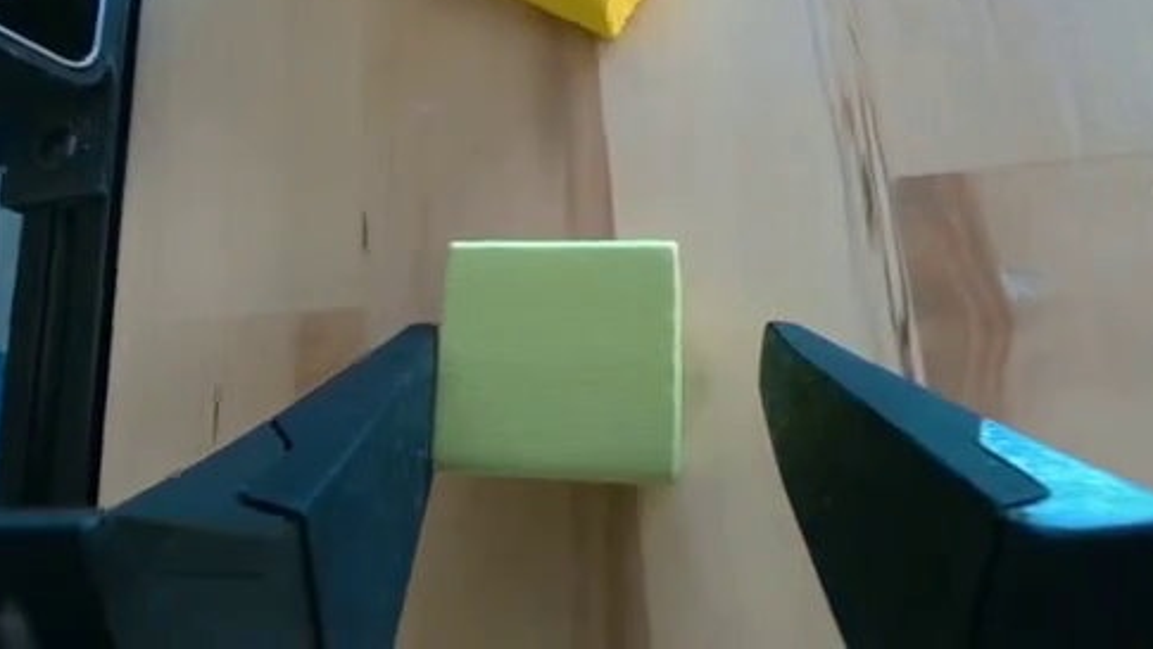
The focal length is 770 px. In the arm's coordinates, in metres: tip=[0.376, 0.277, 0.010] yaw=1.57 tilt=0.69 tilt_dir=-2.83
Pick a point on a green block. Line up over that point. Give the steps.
Green block: pixel (559, 360)
Spot straight below the gripper: (613, 356)
Error right in the picture ≈ -0.004 m
Error up in the picture ≈ -0.002 m
Picture right, in the arm's axes = (cos(yaw), sin(yaw)) = (cos(1.57), sin(1.57)) = (0.001, 1.000)
Picture up, in the arm's axes = (-sin(yaw), cos(yaw)) = (-1.000, 0.001)
Move = error right * picture right + error up * picture up = -0.004 * (0.001, 1.000) + (-0.002) * (-1.000, 0.001) = (0.002, -0.004) m
Target = tip + move = (0.376, 0.277) + (0.002, -0.004) = (0.378, 0.273) m
Distance to move = sqrt(0.002^2 + (-0.004)^2) = 0.004 m
Lined up before moving (within 0.02 m)? 0.004 < 0.02, so yes
